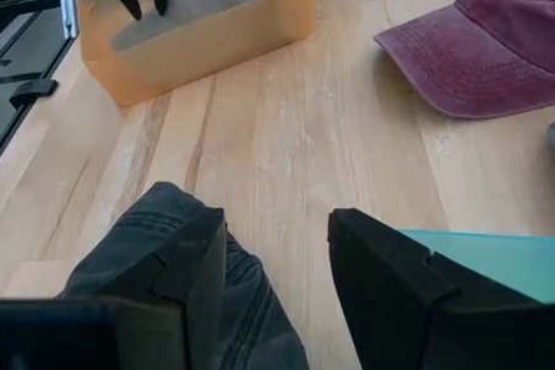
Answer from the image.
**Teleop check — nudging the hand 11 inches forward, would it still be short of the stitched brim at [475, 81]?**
No

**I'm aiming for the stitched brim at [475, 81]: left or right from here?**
Right for the stitched brim at [475, 81].

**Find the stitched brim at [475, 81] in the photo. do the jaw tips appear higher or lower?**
In the photo, the jaw tips appear lower than the stitched brim at [475, 81].

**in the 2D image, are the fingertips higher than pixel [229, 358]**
Yes.

